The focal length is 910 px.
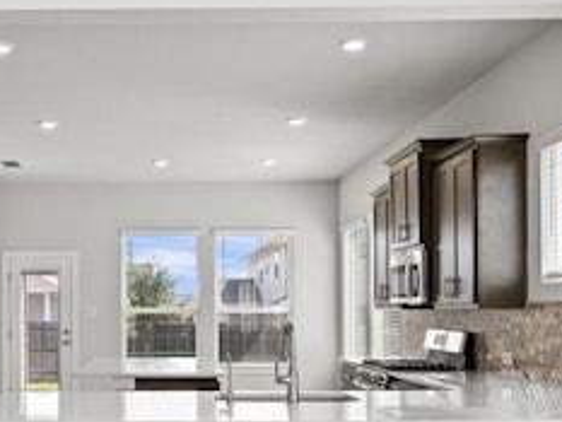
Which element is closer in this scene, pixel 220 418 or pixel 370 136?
pixel 220 418

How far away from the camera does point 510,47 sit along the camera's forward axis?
18.6 ft

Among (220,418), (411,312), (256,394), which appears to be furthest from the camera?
(411,312)

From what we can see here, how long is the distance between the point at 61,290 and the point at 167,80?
15.5 ft

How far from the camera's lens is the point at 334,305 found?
10.4m

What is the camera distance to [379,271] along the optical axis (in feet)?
24.1

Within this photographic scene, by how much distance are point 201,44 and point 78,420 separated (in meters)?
2.59

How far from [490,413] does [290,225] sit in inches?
263

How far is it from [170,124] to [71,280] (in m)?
3.44

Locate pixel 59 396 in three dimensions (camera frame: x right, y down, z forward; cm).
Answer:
(-111, 93, 442)

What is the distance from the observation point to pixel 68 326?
10093 millimetres

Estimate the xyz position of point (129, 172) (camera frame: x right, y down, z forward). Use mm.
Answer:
(-1606, -402, 9576)

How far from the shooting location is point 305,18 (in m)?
3.98

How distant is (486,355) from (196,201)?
195 inches

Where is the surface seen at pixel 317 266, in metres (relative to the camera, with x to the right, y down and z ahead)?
(0.39, 0.64, 10.40)

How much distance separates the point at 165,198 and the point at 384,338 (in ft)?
10.1

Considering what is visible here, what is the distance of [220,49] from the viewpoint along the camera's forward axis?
18.0 feet

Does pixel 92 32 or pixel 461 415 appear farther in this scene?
pixel 92 32

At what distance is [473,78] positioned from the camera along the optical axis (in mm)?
6375

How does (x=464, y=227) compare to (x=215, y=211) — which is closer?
(x=464, y=227)

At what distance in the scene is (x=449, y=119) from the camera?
22.9ft

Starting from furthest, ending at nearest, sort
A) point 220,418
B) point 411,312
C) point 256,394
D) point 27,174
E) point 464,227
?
point 27,174
point 411,312
point 464,227
point 256,394
point 220,418

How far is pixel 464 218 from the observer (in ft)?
18.1
